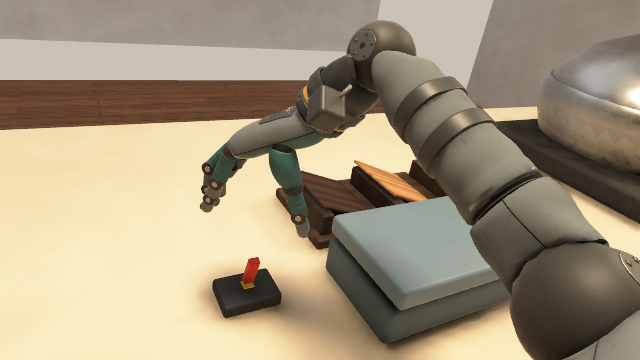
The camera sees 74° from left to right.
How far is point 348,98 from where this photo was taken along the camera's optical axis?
1.258 ft

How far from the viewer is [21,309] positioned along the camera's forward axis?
511 mm

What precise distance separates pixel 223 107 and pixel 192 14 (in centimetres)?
250.0

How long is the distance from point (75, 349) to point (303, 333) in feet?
0.852

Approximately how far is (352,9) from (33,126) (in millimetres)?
5073

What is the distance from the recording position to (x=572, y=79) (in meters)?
1.130

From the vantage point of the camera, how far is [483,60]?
5.067m

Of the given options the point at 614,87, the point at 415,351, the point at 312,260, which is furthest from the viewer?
the point at 614,87

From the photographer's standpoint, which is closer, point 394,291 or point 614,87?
point 394,291

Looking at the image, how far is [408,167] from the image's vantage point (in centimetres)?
103.4

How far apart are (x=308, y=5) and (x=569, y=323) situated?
264.83 inches

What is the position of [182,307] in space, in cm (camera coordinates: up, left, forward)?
(-16.4, 17.7, 54.9)

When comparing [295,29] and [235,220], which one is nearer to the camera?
[235,220]

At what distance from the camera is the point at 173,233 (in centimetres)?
68.0

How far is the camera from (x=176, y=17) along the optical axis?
5617mm

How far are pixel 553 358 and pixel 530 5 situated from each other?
510.9 centimetres

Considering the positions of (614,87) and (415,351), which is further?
(614,87)

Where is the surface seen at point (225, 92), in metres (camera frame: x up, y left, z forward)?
(0.883, 0.954, 4.296)

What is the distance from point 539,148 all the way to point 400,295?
0.825m

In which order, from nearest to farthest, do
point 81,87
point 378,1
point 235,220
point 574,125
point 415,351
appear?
point 415,351 < point 235,220 < point 574,125 < point 81,87 < point 378,1

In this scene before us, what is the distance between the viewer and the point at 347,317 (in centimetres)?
57.4

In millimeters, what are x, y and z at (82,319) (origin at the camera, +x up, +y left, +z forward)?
(-167, 285, 511)

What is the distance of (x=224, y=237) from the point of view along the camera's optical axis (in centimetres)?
69.0
